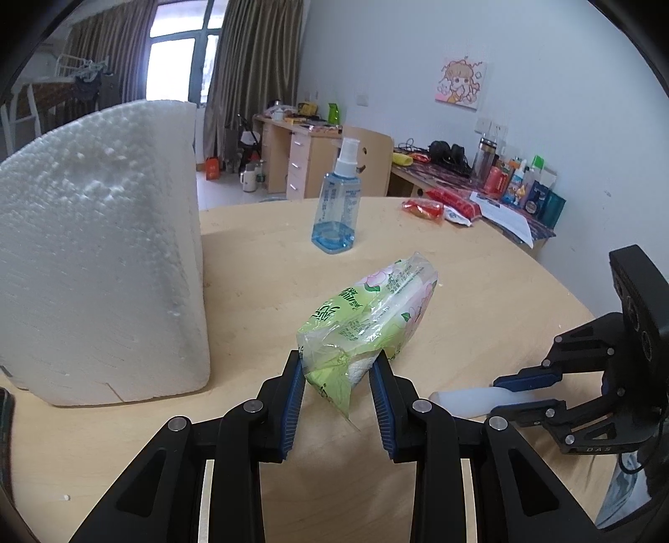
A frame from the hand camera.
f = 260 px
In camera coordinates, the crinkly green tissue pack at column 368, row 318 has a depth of 4.5 inches.
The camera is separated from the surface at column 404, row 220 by 15.9 inches.
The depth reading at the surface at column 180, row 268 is 3.8 inches.
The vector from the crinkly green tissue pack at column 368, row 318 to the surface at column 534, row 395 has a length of 7.6 inches.
